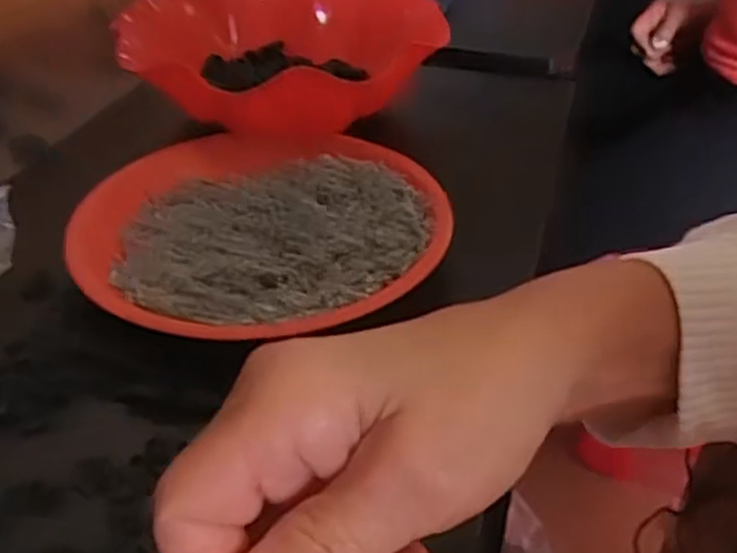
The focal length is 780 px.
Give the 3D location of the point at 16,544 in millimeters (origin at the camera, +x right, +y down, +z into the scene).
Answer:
(-130, 99, 286)

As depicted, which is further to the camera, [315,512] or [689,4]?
[689,4]

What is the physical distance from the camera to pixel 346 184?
1.425ft

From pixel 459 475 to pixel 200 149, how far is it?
34.8 centimetres

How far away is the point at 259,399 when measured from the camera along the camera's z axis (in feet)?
0.631

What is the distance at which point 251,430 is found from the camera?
0.189 meters

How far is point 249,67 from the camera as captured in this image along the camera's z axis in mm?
599

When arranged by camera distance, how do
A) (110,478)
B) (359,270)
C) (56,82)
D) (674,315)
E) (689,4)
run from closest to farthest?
1. (674,315)
2. (110,478)
3. (359,270)
4. (56,82)
5. (689,4)

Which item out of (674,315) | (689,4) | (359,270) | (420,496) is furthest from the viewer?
(689,4)

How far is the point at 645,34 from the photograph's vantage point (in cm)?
111.6

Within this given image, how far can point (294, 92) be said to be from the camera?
0.463 m

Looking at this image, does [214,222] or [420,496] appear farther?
[214,222]

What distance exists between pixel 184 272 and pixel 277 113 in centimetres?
13.8

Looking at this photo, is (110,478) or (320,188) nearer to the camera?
(110,478)

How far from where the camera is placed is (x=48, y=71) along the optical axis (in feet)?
2.011

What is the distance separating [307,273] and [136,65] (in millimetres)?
206

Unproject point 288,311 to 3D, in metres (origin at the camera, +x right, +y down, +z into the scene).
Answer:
(-0.037, 0.016, 0.361)

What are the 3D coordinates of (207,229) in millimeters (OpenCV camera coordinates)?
(-87, -25, 421)

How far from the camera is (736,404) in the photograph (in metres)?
0.264

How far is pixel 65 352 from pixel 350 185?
0.172m

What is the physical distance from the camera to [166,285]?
0.371 meters

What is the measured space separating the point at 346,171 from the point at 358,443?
0.271m

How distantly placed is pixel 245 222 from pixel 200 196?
0.037 m
